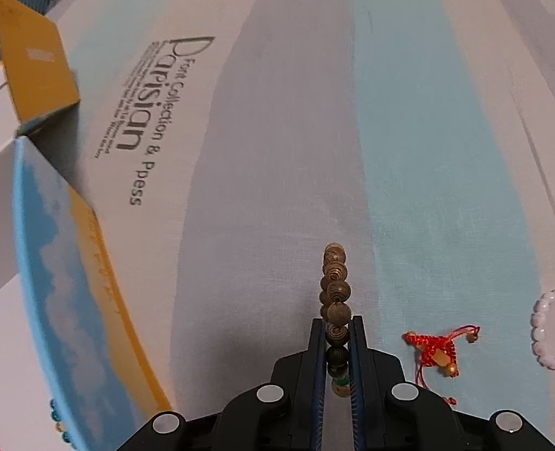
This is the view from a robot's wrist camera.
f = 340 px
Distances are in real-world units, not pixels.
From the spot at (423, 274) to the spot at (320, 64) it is 255 mm.
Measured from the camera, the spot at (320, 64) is 347 mm away.
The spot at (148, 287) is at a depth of 246 mm.
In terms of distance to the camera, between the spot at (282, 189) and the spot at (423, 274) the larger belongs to the spot at (282, 189).
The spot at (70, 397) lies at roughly 111 mm from the camera.
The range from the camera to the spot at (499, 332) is 205 mm.
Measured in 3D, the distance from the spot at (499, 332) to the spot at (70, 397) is 280 mm.
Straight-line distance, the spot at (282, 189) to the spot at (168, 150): 122 mm.
